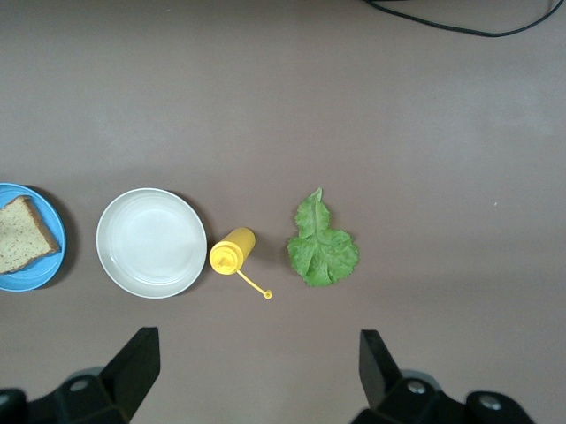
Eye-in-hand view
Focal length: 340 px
Q1. Do you think point column 246, row 252 or point column 270, row 241 is closer to the camera?
A1. Point column 246, row 252

Q2. What distance is the lettuce leaf located at column 323, row 246 from the camera at? Measure in inches.
A2. Roughly 23.2 inches

Q3. Estimate depth: point column 225, row 217. Measure in inches.
A3. Roughly 24.1 inches

Q4. Need depth of point column 380, row 160 from the camera. Measure in inches.
A4. Roughly 23.0 inches

